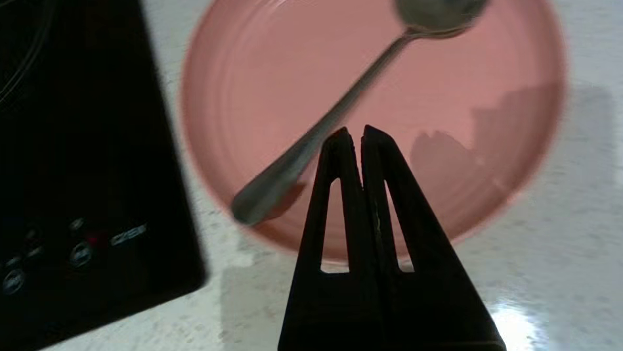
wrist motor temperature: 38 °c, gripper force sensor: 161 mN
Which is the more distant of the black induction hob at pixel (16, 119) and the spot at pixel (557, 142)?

black induction hob at pixel (16, 119)

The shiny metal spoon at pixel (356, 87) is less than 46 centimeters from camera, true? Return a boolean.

true

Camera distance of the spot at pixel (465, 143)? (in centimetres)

22.0

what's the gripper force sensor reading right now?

the gripper force sensor reads 161 mN.

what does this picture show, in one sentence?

a black gripper is over a pink plate holding a metal spoon, next to a black hob-like panel on a light speckled surface.

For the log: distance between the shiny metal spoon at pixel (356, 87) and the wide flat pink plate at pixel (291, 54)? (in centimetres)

4.5

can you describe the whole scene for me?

a pink plate with a metal spoon lying across it sits on a pale speckled surface. to the left is a glossy black panel that looks like an induction hob, with small markings and a red light. the gripper's black fingers reach up from the bottom of the view.

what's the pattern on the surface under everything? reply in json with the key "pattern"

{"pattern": "speckled"}

